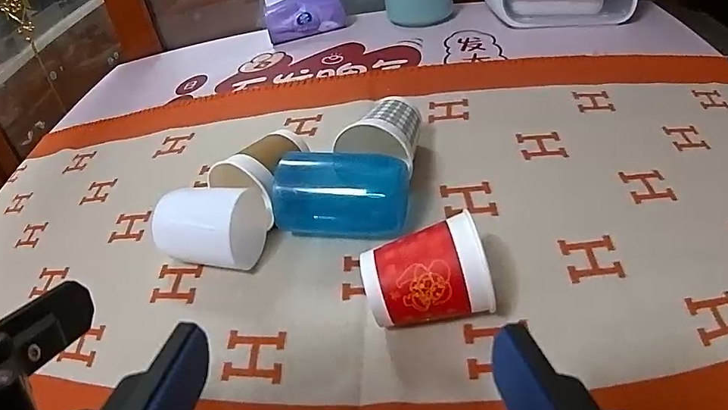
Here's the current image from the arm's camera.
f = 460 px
(1) To get the purple tissue box at pixel (308, 14) to the red paper cup at pixel (430, 273), which way does it have to go in the frame: down or up?
Solution: down
(2) In this wrist-camera shot, is the white cup at pixel (206, 226) to the right or the left of the red paper cup at pixel (430, 273)?
Solution: left
(3) In the robot's view, is the red paper cup at pixel (430, 273) narrower than 3 cm? Answer yes or no.
Solution: No
(4) To end up at the red paper cup at pixel (430, 273), should the purple tissue box at pixel (308, 14) be nudged left or right?
Solution: right
(5) Against the purple tissue box at pixel (308, 14), is the white cup at pixel (206, 226) farther from or nearer to the camera? Reply farther or closer.
Solution: closer
(6) Is the white cup at pixel (206, 226) too wide for the jaws at an opening of 8 cm? Answer yes or no.
Solution: No
(7) For moving the white cup at pixel (206, 226) to the purple tissue box at pixel (308, 14), state the direction in the image: up or down.
Solution: up
